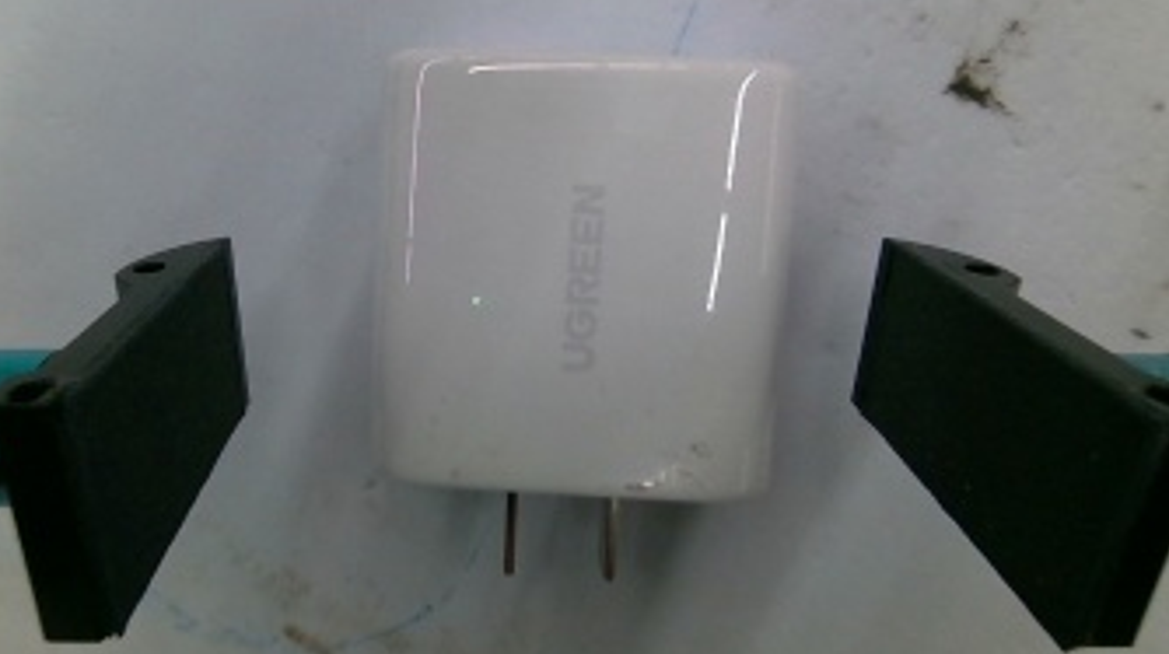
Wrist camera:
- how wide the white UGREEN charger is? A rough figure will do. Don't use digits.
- Four centimetres.
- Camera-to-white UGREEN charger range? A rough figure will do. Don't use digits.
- Eight centimetres.
